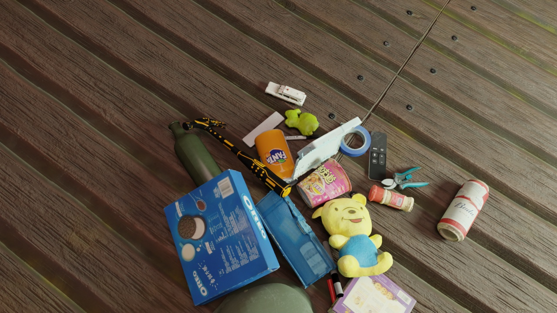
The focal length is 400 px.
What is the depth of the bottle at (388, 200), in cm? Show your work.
Edges: (369, 192), (413, 205)
Physical span ~ 11.7 cm
Span in the image = sqrt((413 - 369)**2 + (205 - 192)**2) = 46 px
Distance from the camera = focal length * physical span / span in the image = 400 * 11.7 / 46 = 101.7 cm
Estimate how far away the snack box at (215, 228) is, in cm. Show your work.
Edges: (197, 187), (237, 289)
Physical span ~ 24.1 cm
Span in the image = sqrt((237 - 197)**2 + (289 - 187)**2) = 110 px
Distance from the camera = focal length * physical span / span in the image = 400 * 24.1 / 110 = 87.6 cm
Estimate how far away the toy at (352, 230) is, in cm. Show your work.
Edges: (334, 198), (369, 276)
Physical span ~ 19.6 cm
Span in the image = sqrt((369 - 334)**2 + (276 - 198)**2) = 85 px
Distance from the camera = focal length * physical span / span in the image = 400 * 19.6 / 85 = 92.2 cm
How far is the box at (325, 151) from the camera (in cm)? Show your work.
Edges: (293, 170), (361, 121)
Physical span ~ 20.2 cm
Span in the image = sqrt((361 - 293)**2 + (170 - 121)**2) = 84 px
Distance from the camera = focal length * physical span / span in the image = 400 * 20.2 / 84 = 96.2 cm
